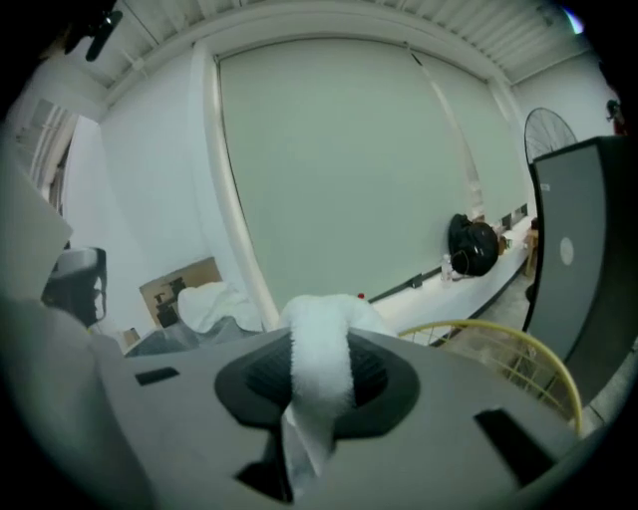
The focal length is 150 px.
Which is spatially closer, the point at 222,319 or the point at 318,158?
the point at 222,319

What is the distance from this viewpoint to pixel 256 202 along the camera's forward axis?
2.228 ft

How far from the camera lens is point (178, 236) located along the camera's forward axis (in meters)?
0.525

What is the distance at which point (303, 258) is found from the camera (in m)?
0.753

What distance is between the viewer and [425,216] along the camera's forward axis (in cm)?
84.5

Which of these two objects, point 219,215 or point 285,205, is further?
point 285,205

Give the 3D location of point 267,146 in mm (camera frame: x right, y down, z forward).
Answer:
(-260, -538, 651)

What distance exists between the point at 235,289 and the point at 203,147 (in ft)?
2.022

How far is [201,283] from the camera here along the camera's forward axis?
525mm

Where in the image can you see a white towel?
(321, 364)

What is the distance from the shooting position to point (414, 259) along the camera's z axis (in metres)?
0.873

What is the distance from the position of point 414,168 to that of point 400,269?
65.1cm

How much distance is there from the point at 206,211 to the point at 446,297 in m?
1.302

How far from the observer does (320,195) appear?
726 mm

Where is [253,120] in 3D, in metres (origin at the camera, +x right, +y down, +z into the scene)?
(-0.352, -0.718, 0.617)

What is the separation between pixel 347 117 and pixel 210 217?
0.890 m

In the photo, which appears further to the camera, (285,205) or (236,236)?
(285,205)

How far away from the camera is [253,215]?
2.245ft
